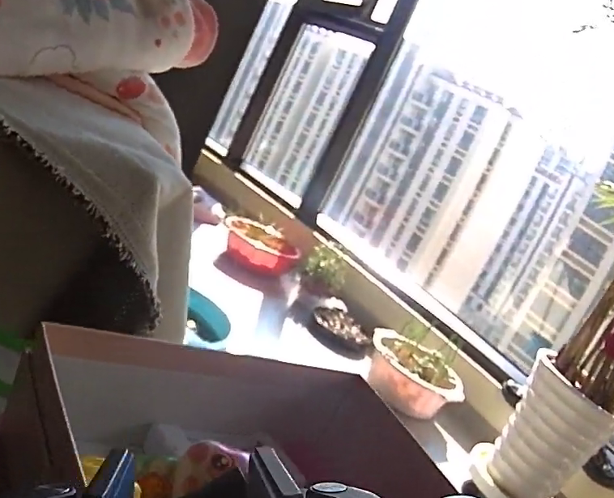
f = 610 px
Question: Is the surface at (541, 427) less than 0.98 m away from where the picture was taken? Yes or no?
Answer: No

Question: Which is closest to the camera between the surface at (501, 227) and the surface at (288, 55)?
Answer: The surface at (501, 227)

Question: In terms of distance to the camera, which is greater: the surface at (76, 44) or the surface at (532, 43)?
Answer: The surface at (532, 43)

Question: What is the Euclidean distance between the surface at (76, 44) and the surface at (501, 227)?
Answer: Approx. 2.12 m

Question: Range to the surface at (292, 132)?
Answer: Approx. 3.07 m

